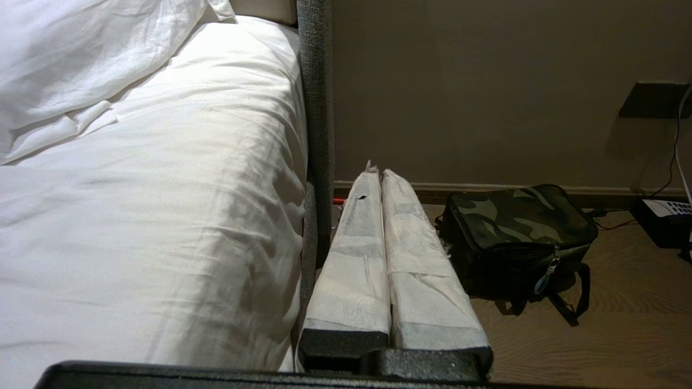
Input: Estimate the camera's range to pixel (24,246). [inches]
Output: 9.1 in
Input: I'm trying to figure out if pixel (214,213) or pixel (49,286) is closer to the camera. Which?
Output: Pixel (49,286)
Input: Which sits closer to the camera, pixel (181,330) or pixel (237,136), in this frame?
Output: Pixel (181,330)
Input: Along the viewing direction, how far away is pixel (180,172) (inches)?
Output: 11.7 in
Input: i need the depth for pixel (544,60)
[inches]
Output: 31.9 in
